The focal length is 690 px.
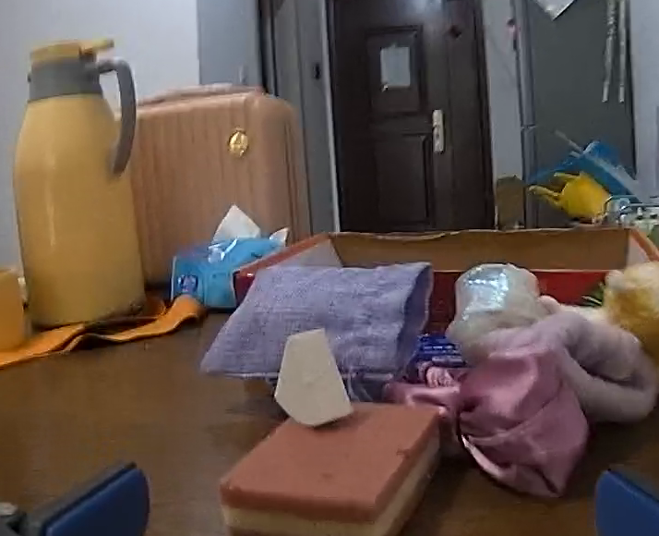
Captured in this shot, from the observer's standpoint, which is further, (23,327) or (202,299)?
(202,299)

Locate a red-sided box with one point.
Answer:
(465, 247)

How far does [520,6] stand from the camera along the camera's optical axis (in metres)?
3.03

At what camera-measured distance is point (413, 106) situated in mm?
4938

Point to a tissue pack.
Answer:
[224,260]

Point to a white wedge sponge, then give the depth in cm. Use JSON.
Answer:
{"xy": [313, 378], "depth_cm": 32.0}

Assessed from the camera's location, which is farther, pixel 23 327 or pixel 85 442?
pixel 23 327

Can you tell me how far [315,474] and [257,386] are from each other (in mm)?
210

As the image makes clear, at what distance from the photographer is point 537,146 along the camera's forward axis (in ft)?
10.30

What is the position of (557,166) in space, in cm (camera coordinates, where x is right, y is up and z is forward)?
(106.9, 48.6, 309.6)

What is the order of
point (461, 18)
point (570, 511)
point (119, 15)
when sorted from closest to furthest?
point (570, 511) < point (119, 15) < point (461, 18)

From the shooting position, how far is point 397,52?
4899 mm

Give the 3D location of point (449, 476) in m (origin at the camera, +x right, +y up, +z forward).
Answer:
(0.058, -0.102, 0.323)

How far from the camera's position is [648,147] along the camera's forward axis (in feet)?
8.79

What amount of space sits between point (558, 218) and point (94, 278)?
9.074ft

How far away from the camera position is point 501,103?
4.76m

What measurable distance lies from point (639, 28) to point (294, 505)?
3028mm

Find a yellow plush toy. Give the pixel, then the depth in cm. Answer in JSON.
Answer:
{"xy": [656, 310], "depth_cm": 33.6}

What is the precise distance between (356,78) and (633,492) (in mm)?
5102

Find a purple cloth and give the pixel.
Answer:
(321,314)

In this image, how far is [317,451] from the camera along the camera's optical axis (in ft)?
0.96

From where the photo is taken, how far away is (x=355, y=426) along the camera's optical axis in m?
0.32

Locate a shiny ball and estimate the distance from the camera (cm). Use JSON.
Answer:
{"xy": [491, 293], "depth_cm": 38.9}
